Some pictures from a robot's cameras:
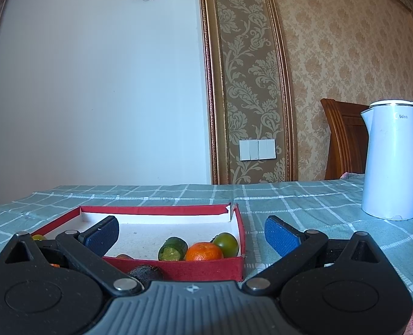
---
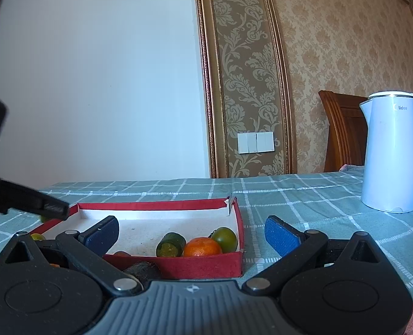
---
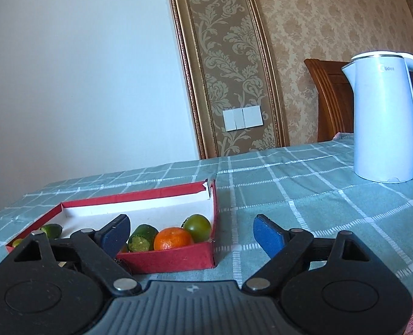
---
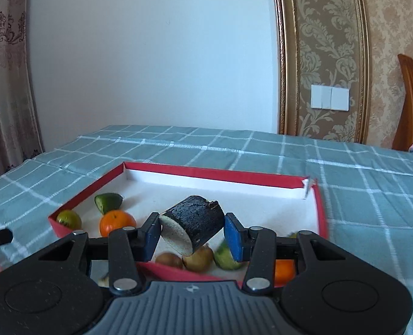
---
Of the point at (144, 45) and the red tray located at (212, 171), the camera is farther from the point at (144, 45).
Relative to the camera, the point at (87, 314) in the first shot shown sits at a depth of 4.0 centimeters.
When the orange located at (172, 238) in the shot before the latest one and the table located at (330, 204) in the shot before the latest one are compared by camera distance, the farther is the table.
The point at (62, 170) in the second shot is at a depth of 92.0 centimeters.
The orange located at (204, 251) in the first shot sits 24.8 centimeters from the camera.
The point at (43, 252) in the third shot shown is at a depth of 6.2 centimeters.
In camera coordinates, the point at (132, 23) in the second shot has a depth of 89.2 centimeters.
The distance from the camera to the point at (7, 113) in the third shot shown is 78.5 centimeters.
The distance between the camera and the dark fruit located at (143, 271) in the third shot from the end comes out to 20.1 centimeters.
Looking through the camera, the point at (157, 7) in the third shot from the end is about 89.8 centimeters away.
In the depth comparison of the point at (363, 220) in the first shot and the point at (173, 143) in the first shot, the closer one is the point at (363, 220) in the first shot.
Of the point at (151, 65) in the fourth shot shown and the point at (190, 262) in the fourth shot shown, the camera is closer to the point at (190, 262) in the fourth shot shown.
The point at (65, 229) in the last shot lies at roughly 21.9 centimeters from the camera.
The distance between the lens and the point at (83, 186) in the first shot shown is 77.5 centimeters.
